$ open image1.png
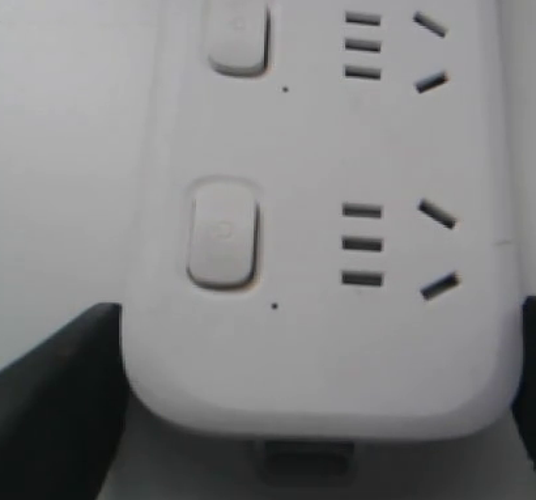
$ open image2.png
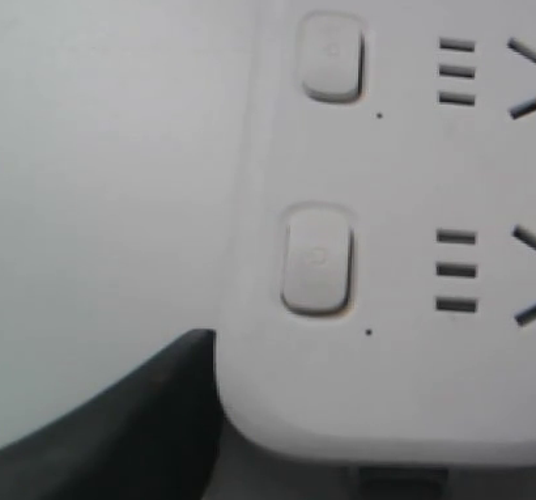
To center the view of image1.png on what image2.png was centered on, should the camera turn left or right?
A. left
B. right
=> A
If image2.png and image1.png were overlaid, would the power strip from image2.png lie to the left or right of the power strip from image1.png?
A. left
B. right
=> B
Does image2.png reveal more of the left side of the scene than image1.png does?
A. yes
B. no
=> A
